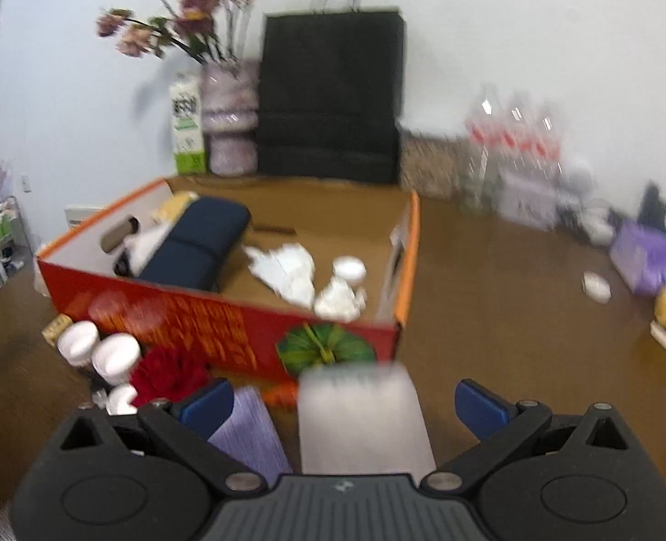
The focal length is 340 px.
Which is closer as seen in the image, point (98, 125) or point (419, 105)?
point (419, 105)

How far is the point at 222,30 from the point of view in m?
0.518

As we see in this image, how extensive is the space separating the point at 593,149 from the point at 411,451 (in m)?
0.693

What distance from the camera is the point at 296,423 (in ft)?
0.650

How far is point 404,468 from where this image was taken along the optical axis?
0.441 feet

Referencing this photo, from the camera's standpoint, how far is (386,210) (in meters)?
0.381

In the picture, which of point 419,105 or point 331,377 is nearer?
point 331,377

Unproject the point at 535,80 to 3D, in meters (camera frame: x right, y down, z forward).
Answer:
(0.374, -0.371, 0.490)

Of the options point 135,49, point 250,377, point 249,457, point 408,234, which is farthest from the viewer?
point 135,49

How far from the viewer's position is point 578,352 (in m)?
0.249

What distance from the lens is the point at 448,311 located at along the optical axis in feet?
0.986

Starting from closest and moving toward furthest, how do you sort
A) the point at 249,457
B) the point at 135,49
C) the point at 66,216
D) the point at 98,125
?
the point at 249,457 → the point at 135,49 → the point at 98,125 → the point at 66,216

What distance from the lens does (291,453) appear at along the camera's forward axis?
7.03 inches

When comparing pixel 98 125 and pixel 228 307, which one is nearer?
pixel 228 307

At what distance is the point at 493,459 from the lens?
0.057 metres

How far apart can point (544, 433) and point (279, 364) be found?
0.548 feet

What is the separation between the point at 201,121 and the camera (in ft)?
2.054

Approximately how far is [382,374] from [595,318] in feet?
0.929

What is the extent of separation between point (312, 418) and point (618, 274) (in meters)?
0.493

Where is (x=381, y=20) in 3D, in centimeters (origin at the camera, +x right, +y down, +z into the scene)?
(7.2, -40.7, 44.0)

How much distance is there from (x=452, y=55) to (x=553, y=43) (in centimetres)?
20.7

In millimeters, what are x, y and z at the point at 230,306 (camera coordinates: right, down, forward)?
(-59, 20, 190)

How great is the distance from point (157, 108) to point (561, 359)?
0.988 metres
